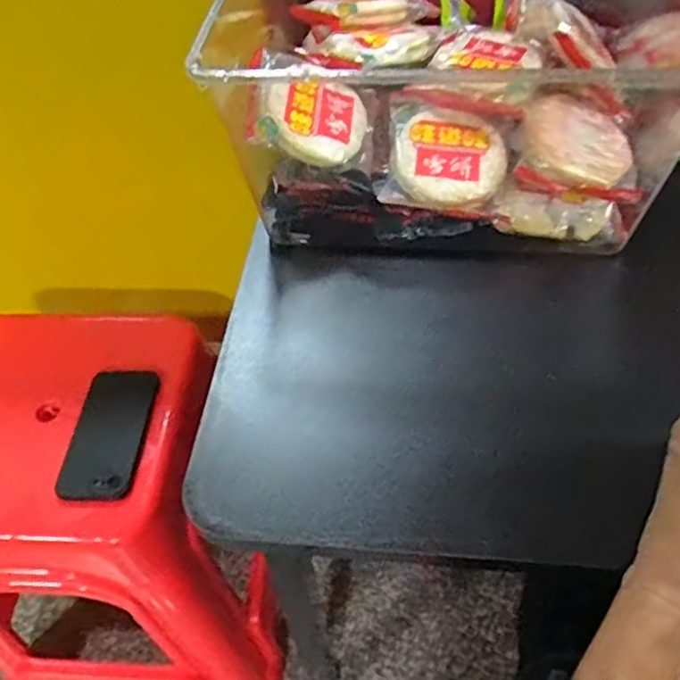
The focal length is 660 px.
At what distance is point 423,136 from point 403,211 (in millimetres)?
52

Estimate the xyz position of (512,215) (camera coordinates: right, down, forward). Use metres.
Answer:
(0.117, -0.084, 0.443)

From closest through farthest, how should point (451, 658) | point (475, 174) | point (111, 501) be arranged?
point (475, 174), point (111, 501), point (451, 658)

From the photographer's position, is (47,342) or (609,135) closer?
(609,135)

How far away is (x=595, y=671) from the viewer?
28.1 cm

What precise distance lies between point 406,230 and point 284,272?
0.302ft

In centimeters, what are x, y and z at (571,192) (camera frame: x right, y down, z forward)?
(15.7, -10.0, 44.3)

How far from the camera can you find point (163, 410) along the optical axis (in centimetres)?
68.7

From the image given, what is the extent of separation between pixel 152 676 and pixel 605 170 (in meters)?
0.764

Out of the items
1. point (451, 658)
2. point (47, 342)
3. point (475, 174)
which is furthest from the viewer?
point (451, 658)

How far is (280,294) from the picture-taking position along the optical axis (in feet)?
1.526

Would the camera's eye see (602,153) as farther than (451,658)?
No

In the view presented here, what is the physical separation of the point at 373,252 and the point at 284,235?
0.068 metres

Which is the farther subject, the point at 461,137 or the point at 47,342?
the point at 47,342

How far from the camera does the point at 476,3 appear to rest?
524 mm

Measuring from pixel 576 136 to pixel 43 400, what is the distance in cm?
58.0

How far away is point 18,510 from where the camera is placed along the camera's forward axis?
622mm

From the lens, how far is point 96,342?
2.416 feet

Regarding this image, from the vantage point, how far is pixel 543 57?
0.452 m

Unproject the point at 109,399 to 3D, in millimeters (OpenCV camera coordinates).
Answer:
(-245, 63, 695)

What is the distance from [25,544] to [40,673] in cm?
32.5

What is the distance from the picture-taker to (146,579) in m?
0.674

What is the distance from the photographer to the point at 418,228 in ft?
1.510
